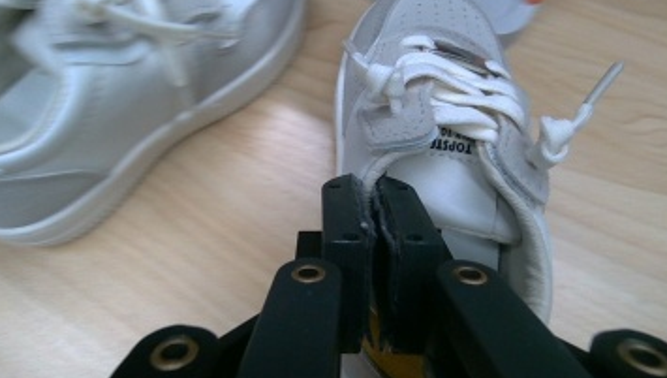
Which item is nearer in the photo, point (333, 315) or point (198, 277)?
point (333, 315)

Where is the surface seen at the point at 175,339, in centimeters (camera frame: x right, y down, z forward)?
(-2.3, 2.2, 6.0)

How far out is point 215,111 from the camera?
0.17 m

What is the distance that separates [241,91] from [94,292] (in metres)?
0.10

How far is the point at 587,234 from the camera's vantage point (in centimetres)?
16.9

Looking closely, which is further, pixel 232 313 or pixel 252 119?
pixel 252 119

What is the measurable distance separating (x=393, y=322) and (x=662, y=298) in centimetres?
14.5

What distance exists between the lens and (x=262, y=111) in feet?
0.60

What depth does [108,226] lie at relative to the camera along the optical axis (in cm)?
16.1

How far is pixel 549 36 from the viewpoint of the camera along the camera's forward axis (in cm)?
20.5

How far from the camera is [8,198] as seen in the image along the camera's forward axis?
12.8cm

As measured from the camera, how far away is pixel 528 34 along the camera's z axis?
0.671 feet

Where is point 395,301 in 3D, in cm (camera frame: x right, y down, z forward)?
(1.2, 2.2, 7.9)

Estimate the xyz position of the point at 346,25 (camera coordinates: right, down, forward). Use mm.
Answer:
(6, -80, 202)

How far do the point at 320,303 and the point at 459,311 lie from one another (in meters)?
0.02

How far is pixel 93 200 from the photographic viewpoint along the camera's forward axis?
0.15m

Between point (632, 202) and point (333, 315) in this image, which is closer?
point (333, 315)

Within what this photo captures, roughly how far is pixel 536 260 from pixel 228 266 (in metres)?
0.11

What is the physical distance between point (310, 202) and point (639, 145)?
15.1 cm

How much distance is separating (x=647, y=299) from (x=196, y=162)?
0.626 feet

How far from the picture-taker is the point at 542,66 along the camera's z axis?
0.650 feet

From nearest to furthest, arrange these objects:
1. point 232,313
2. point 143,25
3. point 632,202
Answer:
1. point 143,25
2. point 232,313
3. point 632,202

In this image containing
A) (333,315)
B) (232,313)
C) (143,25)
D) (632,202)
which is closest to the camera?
(333,315)
